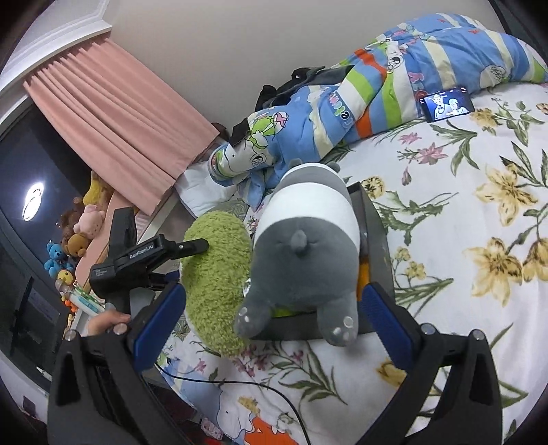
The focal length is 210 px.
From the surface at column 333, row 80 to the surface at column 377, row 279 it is eighty-nine centimetres.
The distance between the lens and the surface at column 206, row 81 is one hundred fourteen centimetres.
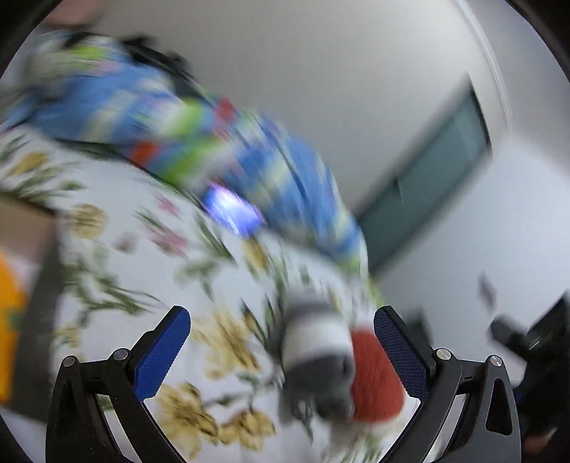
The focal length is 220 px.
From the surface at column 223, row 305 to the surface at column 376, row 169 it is one hundred thirty-two centimetres.
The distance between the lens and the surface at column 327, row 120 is one hundred six centimetres.
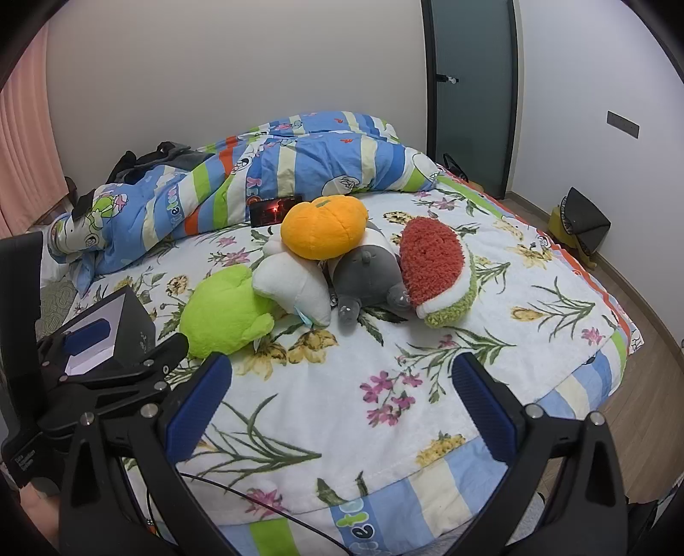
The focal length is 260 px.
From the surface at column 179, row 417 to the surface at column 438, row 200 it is eighty centimetres.
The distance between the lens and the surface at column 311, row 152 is seventy centimetres.
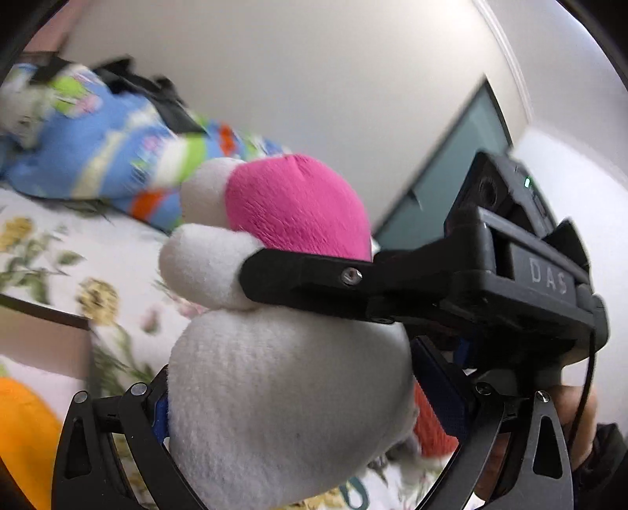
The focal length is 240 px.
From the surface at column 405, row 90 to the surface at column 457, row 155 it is sixty-four centimetres.
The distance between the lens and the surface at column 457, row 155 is one hundred thirty-three centimetres.
